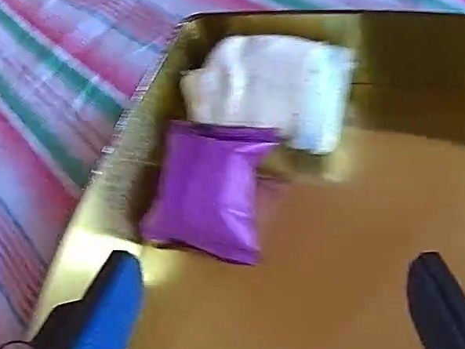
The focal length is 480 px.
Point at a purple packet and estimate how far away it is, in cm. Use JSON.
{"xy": [210, 193], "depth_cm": 21.3}
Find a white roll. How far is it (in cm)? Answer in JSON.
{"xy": [277, 83], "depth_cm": 22.6}
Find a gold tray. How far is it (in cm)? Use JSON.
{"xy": [354, 314], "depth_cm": 19.6}
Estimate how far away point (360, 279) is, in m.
0.20
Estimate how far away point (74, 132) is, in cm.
29.8
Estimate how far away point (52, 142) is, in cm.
29.6
